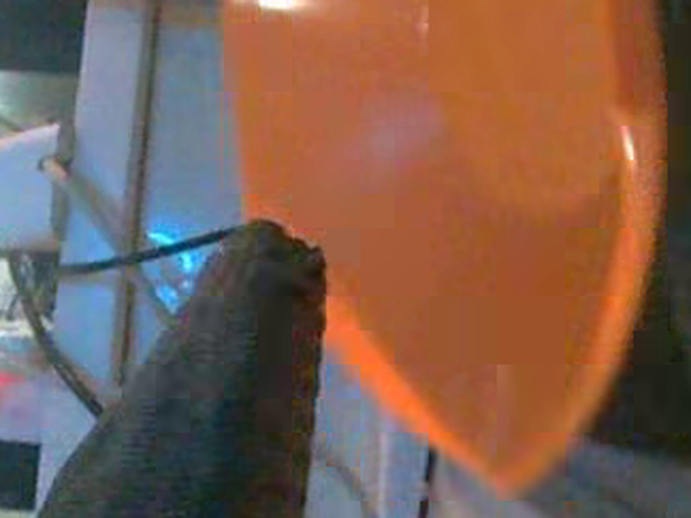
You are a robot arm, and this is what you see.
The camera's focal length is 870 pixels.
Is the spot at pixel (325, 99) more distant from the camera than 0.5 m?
Nope

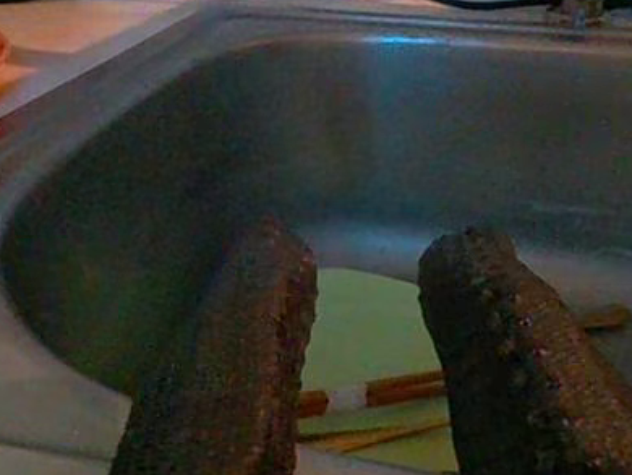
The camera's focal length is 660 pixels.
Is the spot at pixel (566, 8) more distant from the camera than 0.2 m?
Yep

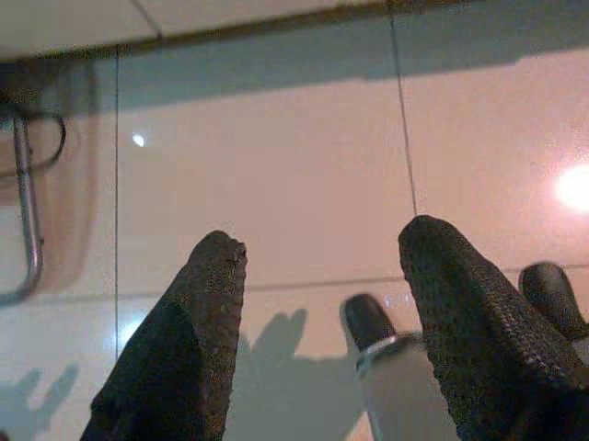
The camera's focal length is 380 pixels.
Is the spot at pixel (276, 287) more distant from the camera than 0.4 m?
Yep

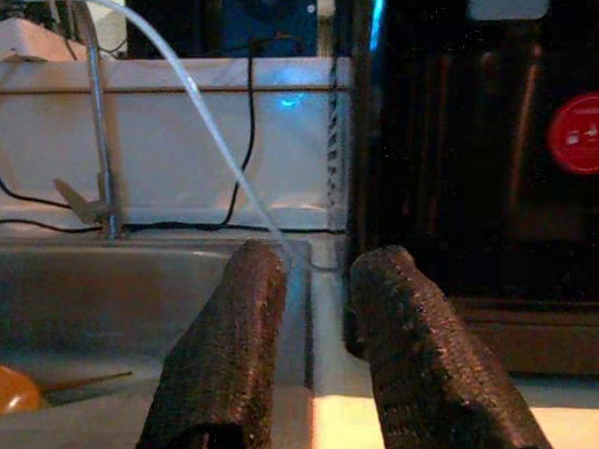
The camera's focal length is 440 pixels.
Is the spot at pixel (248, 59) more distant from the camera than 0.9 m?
Nope

